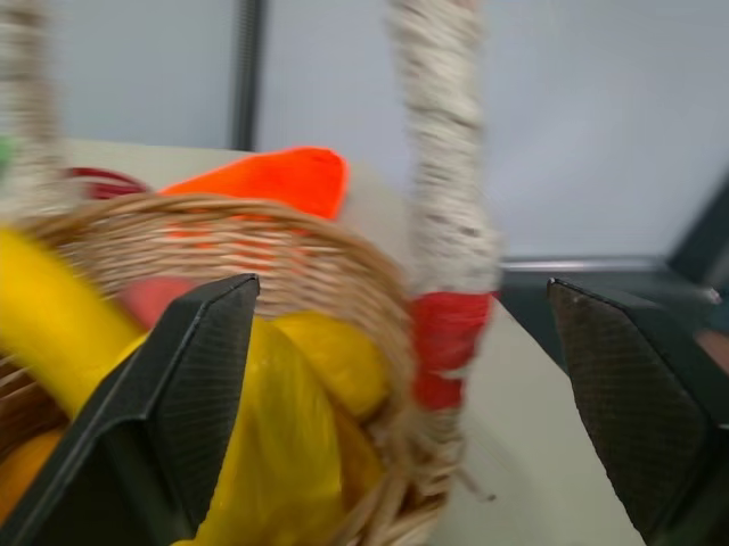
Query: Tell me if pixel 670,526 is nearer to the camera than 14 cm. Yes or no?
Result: yes
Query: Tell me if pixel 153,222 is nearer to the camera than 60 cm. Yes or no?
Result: yes
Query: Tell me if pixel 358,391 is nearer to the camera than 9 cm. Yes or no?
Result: no
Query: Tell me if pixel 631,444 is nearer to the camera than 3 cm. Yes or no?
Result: no
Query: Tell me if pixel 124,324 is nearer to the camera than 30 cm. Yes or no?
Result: yes
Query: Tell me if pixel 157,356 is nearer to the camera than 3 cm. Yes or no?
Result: no
